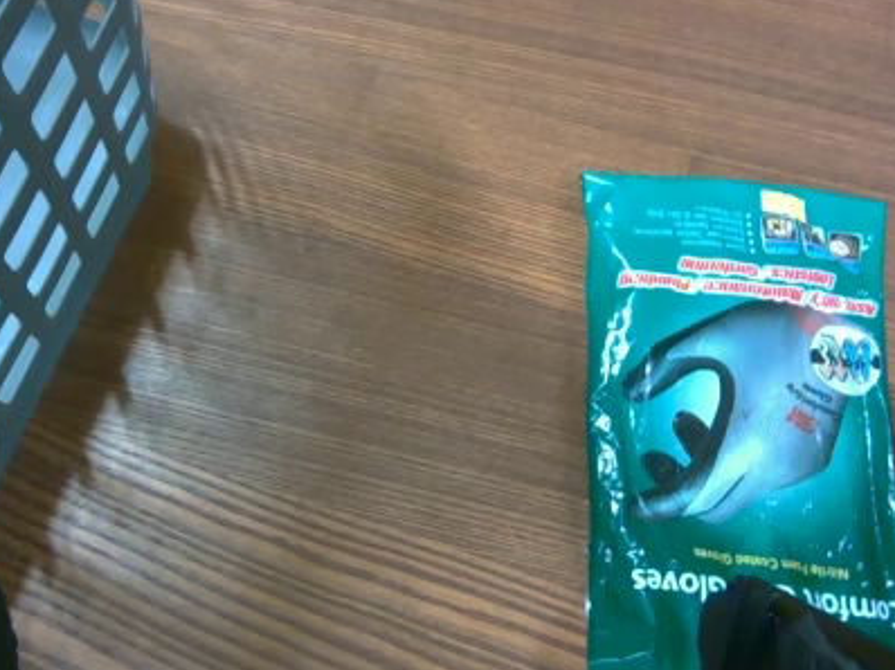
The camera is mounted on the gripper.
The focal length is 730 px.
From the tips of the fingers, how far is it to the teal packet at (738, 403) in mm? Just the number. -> 258
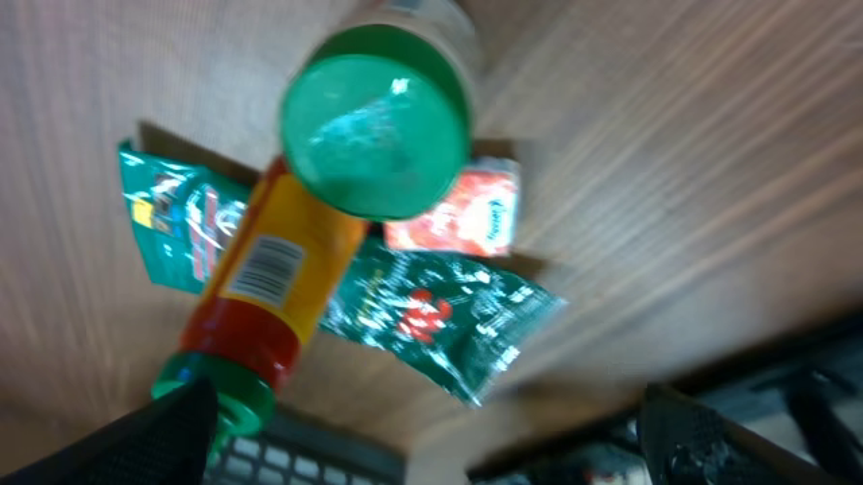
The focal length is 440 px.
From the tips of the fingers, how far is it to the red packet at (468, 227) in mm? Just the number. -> 158
